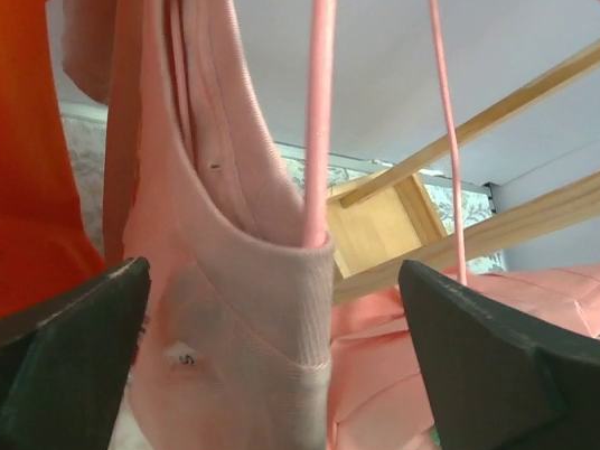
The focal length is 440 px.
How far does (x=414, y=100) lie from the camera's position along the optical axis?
0.66 m

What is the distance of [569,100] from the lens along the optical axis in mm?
684

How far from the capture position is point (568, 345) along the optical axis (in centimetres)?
7.9

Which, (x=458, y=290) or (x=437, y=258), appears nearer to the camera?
(x=458, y=290)

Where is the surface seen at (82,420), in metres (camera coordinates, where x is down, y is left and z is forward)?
(0.045, 0.050, 0.099)

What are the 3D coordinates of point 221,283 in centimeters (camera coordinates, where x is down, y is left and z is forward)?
(1.9, 2.6, 14.2)

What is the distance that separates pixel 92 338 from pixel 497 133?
2.570ft

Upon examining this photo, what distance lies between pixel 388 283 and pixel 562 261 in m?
0.57

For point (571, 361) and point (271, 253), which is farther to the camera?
point (271, 253)

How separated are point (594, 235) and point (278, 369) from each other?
2.787 feet

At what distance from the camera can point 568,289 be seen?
52.5 cm

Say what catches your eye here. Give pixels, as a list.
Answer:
- hanger [318,90]

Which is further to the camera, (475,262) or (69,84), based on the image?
(475,262)

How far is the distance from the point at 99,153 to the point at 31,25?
28.2 cm

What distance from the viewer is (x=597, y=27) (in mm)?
555

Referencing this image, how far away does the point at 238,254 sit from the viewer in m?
0.13

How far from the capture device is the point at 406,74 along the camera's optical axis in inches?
23.65

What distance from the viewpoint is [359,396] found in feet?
1.59
